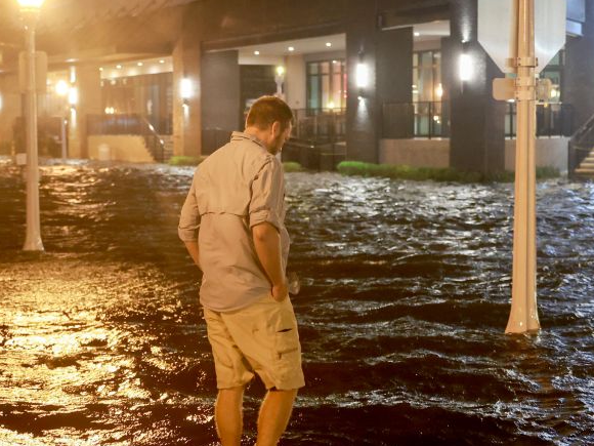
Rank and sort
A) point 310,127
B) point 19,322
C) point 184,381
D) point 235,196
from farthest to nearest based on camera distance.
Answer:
point 310,127 → point 19,322 → point 184,381 → point 235,196

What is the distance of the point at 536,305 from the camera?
9.66m

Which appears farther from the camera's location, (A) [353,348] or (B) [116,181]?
(B) [116,181]

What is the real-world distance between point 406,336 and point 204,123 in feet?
126

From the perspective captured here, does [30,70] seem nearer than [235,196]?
No

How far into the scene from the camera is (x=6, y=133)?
66.2 m

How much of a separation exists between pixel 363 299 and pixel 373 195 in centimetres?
1549

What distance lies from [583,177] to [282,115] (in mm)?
31142

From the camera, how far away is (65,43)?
180 ft

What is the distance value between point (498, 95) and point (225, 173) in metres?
4.14

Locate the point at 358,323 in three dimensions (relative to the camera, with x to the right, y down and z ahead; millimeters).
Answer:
(539, 874, 9643)

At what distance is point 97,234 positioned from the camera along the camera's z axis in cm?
1723

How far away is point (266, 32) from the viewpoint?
139 ft

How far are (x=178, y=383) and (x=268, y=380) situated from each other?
7.35 feet

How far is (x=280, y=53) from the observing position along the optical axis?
4751cm

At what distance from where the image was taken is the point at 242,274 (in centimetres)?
520

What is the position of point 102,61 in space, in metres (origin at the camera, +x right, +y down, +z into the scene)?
(-9.70, -8.08, 54.96)

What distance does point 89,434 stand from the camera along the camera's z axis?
244 inches

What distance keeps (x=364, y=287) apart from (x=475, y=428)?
211 inches

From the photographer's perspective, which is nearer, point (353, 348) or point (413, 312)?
point (353, 348)

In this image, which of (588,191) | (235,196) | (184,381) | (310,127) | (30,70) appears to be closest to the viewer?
(235,196)

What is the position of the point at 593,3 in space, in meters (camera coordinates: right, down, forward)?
(10.72, -7.93, 40.14)

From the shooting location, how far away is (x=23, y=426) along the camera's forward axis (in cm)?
633
